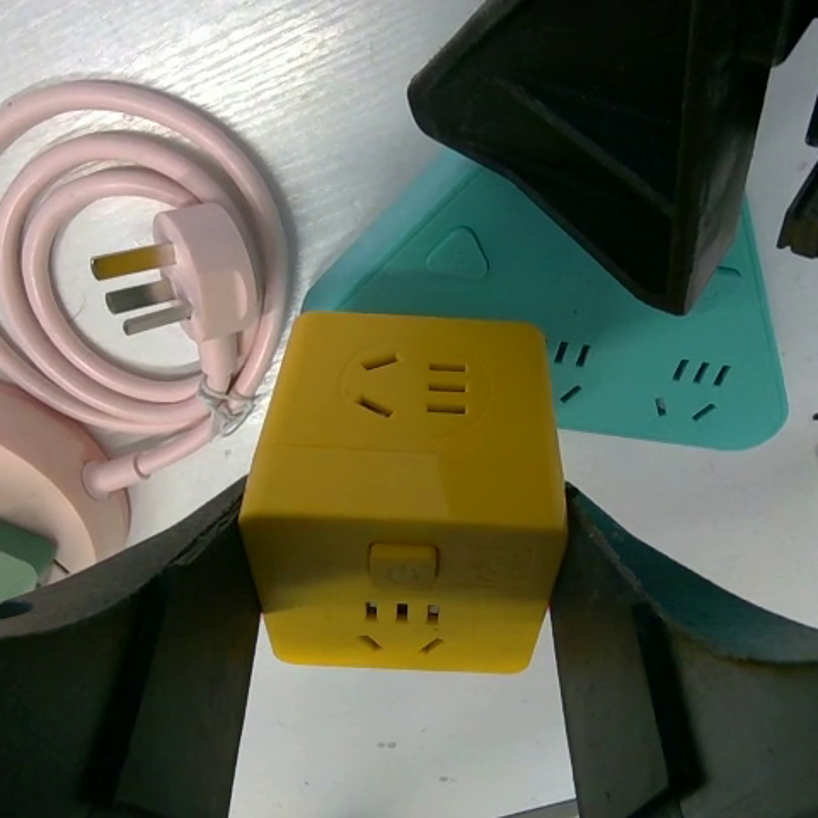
Operator: If a tracker's offset is estimated x minus true x (rightward positive), and it put the estimate on the yellow cube socket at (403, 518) when the truth was the plug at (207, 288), is the offset positive or negative?
Robot: positive
Operator: Approaching the plug to sweep it over to the teal triangular power strip: come at it from the right or left, in camera terms?
Robot: left
Operator: Using screen coordinates where y increases downward, is the dy needed to move a cursor from the yellow cube socket to the teal triangular power strip negative or positive?
Robot: negative
Operator: By the rule that equal-sized things look smaller with distance, which of two equal-sized objects at these positions would seem largest, the plug or the yellow cube socket?
Robot: the yellow cube socket
